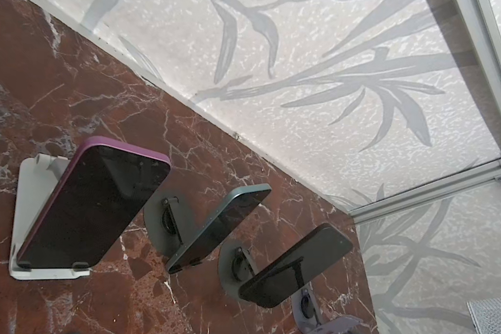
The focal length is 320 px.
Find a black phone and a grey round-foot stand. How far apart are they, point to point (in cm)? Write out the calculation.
Black phone: pixel (298, 265), depth ≈ 40.4 cm
Grey round-foot stand: pixel (161, 225), depth ≈ 41.0 cm
Gap across the image ≈ 17.9 cm
Depth gap = 41.0 - 40.4 = 0.6 cm
Total distance = √(gap across the image² + depth gap²) = √(17.9² + 0.6²) = 17.9 cm
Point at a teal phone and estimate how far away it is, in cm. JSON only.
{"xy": [219, 225], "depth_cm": 35.3}
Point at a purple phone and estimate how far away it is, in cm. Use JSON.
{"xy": [94, 205], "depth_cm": 24.7}
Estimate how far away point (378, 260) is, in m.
0.849
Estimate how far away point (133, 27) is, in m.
0.472
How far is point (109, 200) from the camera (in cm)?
25.0
